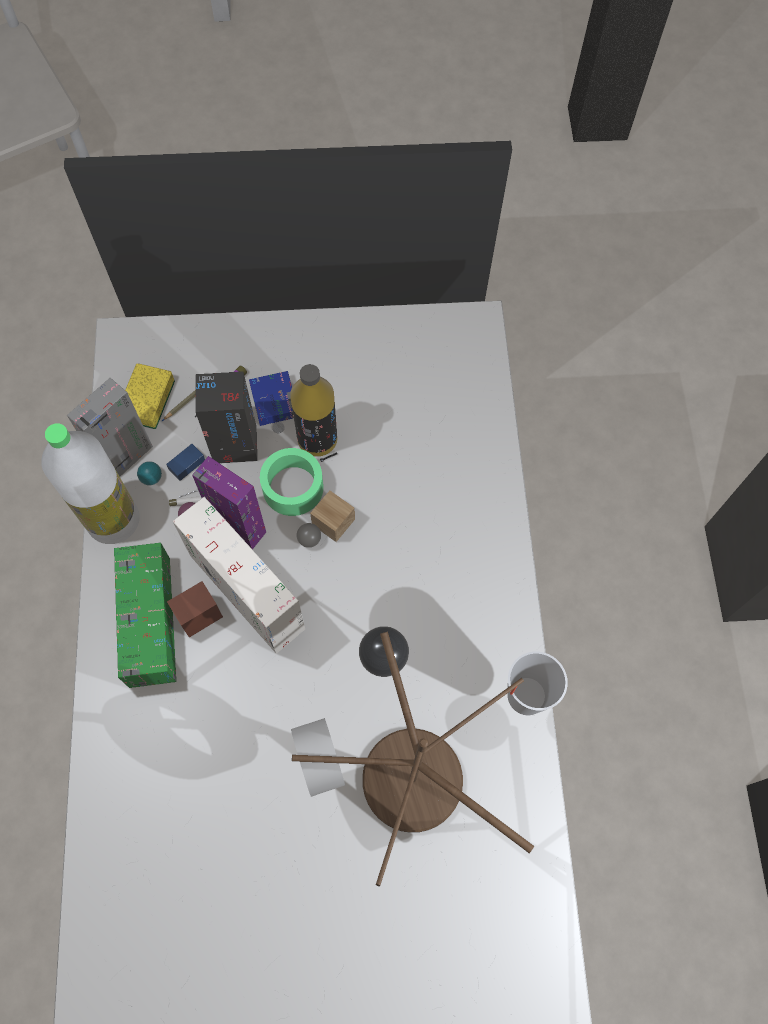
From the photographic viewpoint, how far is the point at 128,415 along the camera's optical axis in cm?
153.3

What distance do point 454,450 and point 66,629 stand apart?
1.293 metres

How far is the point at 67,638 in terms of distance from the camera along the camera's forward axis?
246.6 cm

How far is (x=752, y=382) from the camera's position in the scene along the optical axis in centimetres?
276.8

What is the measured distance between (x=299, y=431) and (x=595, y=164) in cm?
192.4

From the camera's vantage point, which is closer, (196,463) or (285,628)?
(285,628)

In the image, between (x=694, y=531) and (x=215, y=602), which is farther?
(x=694, y=531)

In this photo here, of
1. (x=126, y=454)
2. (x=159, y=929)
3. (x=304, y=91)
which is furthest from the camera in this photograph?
(x=304, y=91)

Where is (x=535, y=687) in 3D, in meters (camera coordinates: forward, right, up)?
(1.408, 0.218, -0.253)

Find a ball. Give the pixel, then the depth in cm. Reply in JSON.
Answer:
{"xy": [308, 535], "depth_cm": 156.1}

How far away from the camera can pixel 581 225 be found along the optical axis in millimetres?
2969

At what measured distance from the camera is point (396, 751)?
1.458 meters

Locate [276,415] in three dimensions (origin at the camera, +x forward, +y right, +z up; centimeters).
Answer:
(165.8, -18.2, 16.4)

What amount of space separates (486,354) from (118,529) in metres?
0.701

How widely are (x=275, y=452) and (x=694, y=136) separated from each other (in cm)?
219.2

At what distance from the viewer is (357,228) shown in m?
1.821

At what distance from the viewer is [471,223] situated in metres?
1.827

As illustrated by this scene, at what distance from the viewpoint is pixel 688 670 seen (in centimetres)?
245.1

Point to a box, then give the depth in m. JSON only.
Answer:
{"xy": [226, 416], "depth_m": 1.499}
